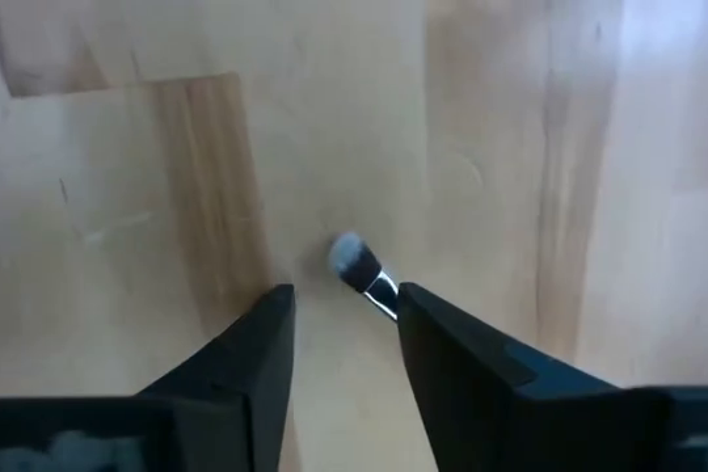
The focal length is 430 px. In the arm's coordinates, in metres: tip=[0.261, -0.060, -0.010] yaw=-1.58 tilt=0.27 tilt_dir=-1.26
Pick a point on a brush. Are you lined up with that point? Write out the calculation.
Brush: pixel (354, 262)
Where the gripper would land: (347, 297)
Gap right in the image ~ 0.002 m
Gap up in the image ~ 0.010 m
Image right, in the arm's axes = (cos(yaw), sin(yaw)) = (cos(-1.58), sin(-1.58)) = (-0.009, -1.000)
Image up, in the arm's axes = (-sin(yaw), cos(yaw)) = (1.000, -0.009)
Move = gap right * image right + gap up * image up = 0.002 * (-0.009, -1.000) + 0.010 * (1.000, -0.009) = (0.010, -0.002) m
New position = tip + move = (0.261, -0.060) + (0.010, -0.002) = (0.271, -0.062) m
Distance to move = sqrt(0.010**2 + (-0.002)**2) = 0.010 m
Lined up (within 0.02 m)? 0.010 < 0.02, so yes
